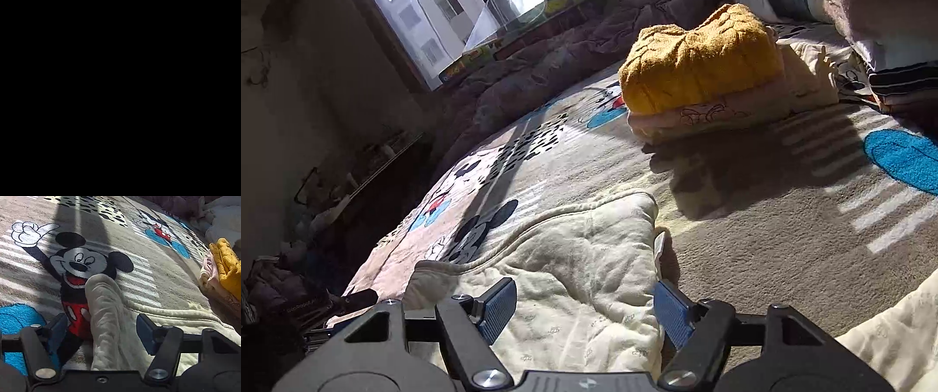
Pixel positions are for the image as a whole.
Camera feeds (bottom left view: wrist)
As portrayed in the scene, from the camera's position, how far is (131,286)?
1.075ft

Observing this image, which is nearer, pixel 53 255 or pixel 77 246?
pixel 53 255

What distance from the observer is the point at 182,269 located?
49.3 cm

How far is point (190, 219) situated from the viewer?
1.23 m

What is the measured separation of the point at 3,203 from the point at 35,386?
17.54 inches

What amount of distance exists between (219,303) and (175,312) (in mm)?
260

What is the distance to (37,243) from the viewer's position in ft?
0.99

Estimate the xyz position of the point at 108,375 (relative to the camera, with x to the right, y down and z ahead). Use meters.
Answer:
(-0.004, 0.030, 0.066)

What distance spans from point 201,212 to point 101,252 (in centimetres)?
115.9

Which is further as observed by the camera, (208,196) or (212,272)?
(208,196)

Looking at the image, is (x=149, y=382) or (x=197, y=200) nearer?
(x=149, y=382)

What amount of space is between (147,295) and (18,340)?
10.51 inches

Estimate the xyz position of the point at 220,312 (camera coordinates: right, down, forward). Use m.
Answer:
(0.249, 0.051, 0.428)

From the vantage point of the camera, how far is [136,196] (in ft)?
3.50

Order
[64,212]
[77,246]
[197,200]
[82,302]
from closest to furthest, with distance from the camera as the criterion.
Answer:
1. [82,302]
2. [77,246]
3. [64,212]
4. [197,200]

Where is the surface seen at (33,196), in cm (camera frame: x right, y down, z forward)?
(-24.2, -26.9, 44.3)

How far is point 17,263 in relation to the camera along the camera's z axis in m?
0.24

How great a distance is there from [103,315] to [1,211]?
326mm

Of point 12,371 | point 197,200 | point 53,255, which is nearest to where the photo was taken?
point 12,371

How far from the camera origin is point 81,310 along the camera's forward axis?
24.2cm

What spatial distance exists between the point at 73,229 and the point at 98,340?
29.8cm

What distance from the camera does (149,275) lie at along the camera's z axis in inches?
15.17

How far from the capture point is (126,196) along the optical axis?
93.3 centimetres
